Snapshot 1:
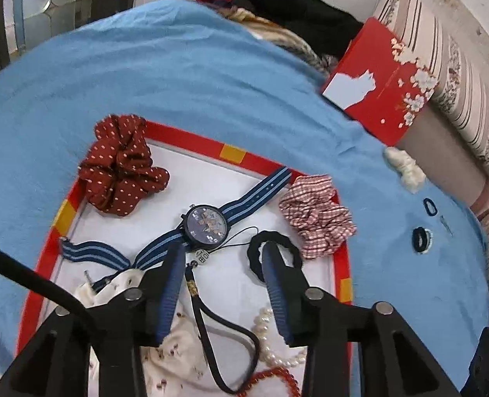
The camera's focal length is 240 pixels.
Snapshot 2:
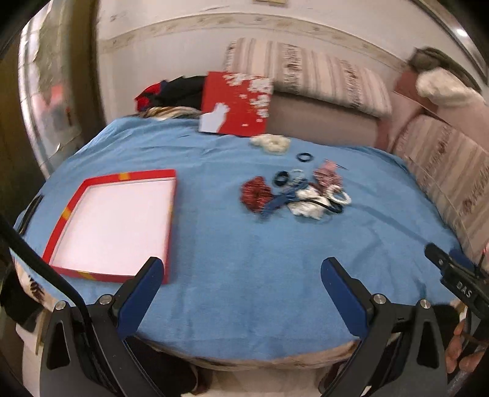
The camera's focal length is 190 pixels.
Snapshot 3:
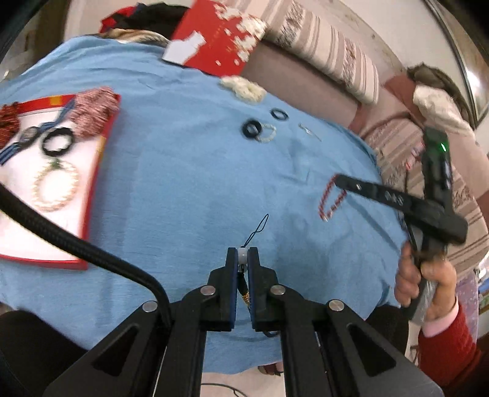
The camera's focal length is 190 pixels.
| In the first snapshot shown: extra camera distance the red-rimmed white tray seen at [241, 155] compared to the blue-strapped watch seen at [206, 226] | 5.2 centimetres |
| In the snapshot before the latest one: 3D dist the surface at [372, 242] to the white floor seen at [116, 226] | 52.4 centimetres |
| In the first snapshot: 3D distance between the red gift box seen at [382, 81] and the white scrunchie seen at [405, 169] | 20.2 centimetres |
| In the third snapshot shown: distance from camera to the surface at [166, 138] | 25.2 centimetres |
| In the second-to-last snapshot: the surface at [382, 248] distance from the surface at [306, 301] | 22.5 centimetres |
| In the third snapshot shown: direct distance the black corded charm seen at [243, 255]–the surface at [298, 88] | 69.8 centimetres |
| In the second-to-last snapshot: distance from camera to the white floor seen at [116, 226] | 30.2 centimetres |
